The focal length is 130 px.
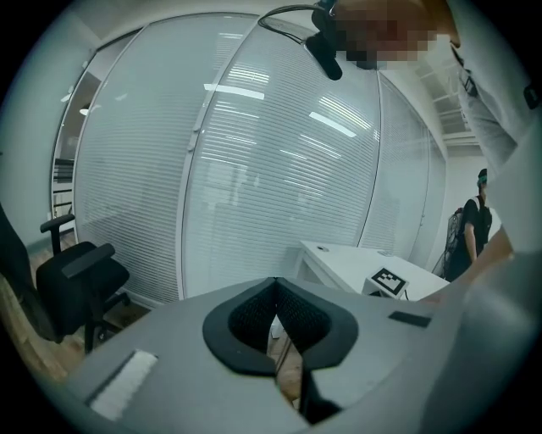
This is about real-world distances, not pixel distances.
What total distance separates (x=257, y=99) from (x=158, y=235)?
87.9cm

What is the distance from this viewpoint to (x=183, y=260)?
0.596 metres

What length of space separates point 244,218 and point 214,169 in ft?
0.921

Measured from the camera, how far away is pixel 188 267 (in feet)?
2.042

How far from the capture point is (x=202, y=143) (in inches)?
20.27

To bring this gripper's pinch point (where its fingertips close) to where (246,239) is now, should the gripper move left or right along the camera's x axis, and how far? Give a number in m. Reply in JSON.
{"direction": "left", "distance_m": 0.147}

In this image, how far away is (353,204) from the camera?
743 mm

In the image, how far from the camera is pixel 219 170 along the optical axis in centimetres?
56.4

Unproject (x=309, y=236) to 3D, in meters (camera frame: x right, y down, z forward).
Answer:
(0.216, 0.120, 0.724)

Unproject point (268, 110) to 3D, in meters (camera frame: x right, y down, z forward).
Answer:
(-0.018, -0.541, 0.542)

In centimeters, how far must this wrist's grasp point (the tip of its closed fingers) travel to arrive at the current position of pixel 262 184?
55.4

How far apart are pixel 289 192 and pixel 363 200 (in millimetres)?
541

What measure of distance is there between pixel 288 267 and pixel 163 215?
0.747 m

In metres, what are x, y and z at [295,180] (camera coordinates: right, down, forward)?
(0.118, -0.189, 0.644)

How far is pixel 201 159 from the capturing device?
53.2cm

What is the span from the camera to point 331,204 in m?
0.712

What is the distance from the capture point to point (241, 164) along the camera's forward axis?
1.897ft

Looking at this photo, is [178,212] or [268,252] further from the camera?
[268,252]

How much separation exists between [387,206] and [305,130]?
0.852m

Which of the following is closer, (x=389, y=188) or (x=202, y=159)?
(x=202, y=159)

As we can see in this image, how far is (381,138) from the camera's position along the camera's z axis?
68.5cm

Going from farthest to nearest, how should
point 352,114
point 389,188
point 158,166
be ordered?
point 389,188 > point 352,114 > point 158,166

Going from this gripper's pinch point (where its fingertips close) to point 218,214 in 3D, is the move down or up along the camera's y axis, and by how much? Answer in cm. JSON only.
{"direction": "up", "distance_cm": 6.5}

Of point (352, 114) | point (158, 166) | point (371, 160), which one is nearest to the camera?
point (158, 166)

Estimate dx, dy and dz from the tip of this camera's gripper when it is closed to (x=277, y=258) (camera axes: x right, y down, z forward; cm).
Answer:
(2.0, 19.1, 60.1)

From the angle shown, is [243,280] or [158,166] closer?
[158,166]

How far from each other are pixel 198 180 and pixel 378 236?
1274mm
